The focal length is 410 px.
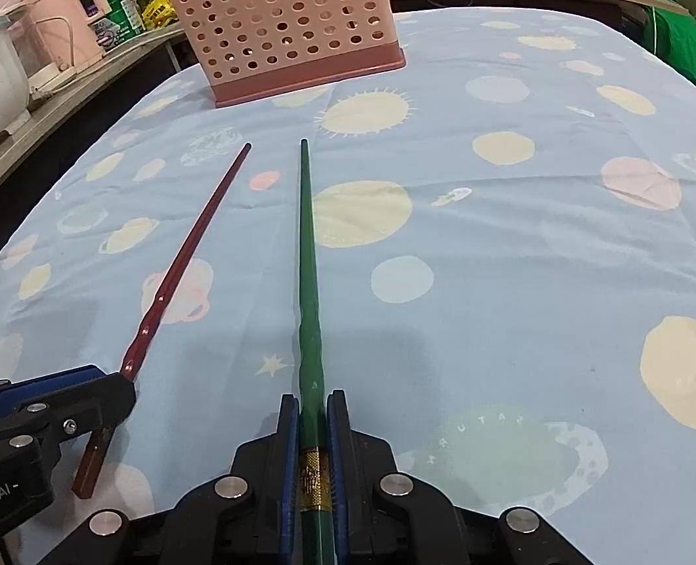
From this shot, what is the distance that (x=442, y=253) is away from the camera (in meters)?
0.164

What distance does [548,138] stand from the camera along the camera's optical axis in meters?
0.205

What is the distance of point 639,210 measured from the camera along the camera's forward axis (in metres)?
0.155

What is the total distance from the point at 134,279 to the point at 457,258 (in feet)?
0.540

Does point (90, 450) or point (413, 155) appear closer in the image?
point (90, 450)

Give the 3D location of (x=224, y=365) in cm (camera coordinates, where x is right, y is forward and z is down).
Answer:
(-4.7, 14.8, 3.2)

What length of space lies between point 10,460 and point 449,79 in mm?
335

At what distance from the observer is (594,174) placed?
177 millimetres

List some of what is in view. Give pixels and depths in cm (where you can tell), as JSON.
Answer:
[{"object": "red chopstick", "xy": [188, 254], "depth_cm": 20.1}, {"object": "green chopstick", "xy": [308, 287], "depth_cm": 16.3}, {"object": "holder", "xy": [285, 23], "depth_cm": 29.5}, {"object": "green cloth", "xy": [687, 43]}]

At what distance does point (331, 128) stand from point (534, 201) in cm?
14.7

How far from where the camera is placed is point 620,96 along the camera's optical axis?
230 millimetres

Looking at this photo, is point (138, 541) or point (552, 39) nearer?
point (138, 541)

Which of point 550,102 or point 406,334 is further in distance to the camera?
point 550,102

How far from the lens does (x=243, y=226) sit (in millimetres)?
207

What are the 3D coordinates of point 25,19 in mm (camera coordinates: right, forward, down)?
(-606, 475, -536)

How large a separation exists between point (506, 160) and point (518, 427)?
14.3cm

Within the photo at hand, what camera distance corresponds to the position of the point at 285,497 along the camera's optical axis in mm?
71

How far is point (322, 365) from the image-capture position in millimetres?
138
